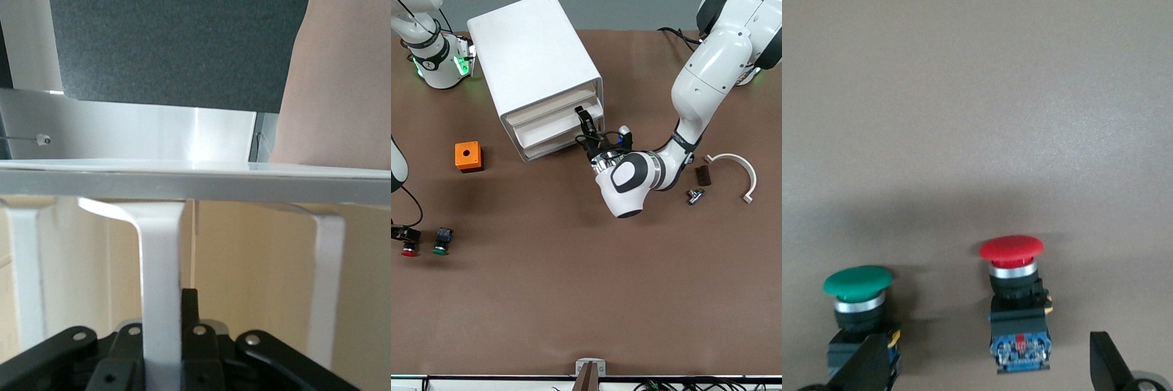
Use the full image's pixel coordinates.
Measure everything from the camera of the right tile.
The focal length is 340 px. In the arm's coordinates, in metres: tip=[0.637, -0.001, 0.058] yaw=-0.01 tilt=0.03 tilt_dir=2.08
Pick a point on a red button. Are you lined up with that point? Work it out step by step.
Red button: at (1012, 251)
Spot straight below the gripper: (994, 307)
Error right in the picture ≈ 0.012 m
Error up in the picture ≈ 0.035 m
Picture right, in the arm's axes = (cos(yaw), sin(yaw)) = (cos(-0.01), sin(-0.01)) = (1.000, -0.010)
Picture up, in the arm's axes = (-sin(yaw), cos(yaw)) = (0.010, 1.000)
Move = error right × picture right + error up × picture up = 0.012 × (1.000, -0.010) + 0.035 × (0.010, 1.000) = (0.012, 0.035) m
Target = tip + move = (0.637, -0.001) + (0.012, 0.035) = (0.649, 0.034) m
Distance to move = √(0.012² + 0.035²) = 0.037 m
Lined up (within 0.02 m)? 0.037 ≥ 0.02, so no
